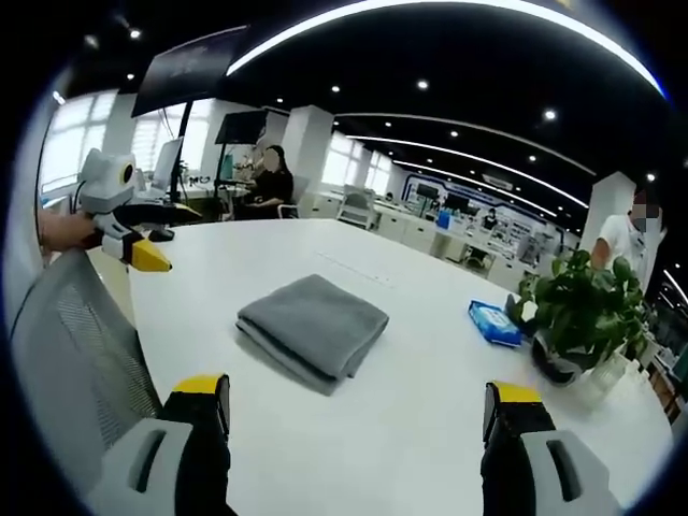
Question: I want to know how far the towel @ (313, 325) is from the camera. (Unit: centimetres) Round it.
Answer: 32 centimetres

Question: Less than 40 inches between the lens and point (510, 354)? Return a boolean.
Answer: True

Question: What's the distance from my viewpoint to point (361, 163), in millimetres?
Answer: 5598 millimetres

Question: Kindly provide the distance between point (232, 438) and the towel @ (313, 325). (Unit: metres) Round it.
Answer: 0.20 metres

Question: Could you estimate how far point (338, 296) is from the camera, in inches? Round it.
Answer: 16 inches

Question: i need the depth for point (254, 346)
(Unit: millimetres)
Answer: 290 millimetres

